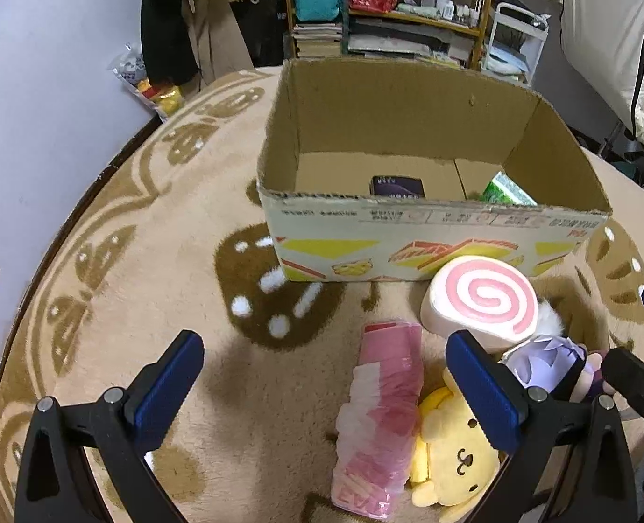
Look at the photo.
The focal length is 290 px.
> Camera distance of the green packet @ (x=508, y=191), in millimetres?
about 192 millimetres
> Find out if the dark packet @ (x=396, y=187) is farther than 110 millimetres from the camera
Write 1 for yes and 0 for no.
1
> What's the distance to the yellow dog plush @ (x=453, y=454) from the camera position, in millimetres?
about 132 millimetres
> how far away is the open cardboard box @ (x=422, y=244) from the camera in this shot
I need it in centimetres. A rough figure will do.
about 16 centimetres
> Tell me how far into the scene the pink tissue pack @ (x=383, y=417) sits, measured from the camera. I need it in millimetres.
about 153 millimetres
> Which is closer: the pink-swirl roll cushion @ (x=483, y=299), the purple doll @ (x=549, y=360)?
the purple doll
